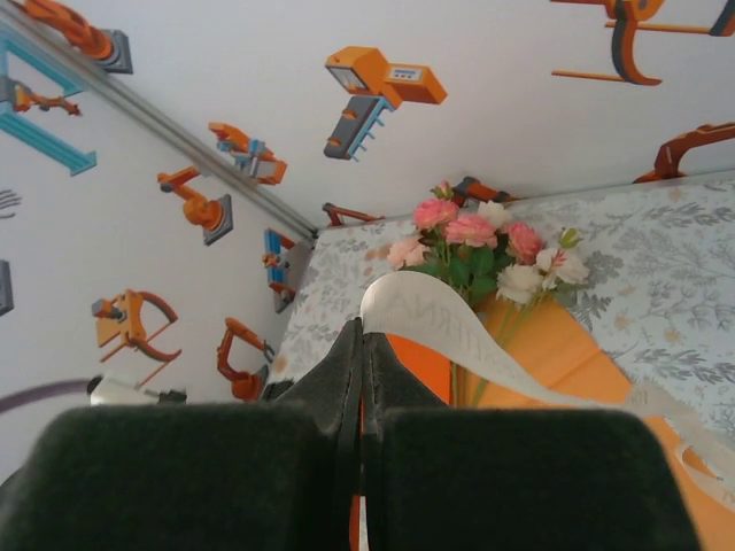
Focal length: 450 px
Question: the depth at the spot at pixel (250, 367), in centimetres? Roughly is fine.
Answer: 102

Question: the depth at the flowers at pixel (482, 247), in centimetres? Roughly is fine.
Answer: 66

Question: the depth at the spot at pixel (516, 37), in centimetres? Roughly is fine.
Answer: 52

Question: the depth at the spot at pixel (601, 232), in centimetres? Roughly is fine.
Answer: 65

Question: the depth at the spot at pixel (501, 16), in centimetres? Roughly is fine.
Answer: 50

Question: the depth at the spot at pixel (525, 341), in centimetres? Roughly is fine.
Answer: 65

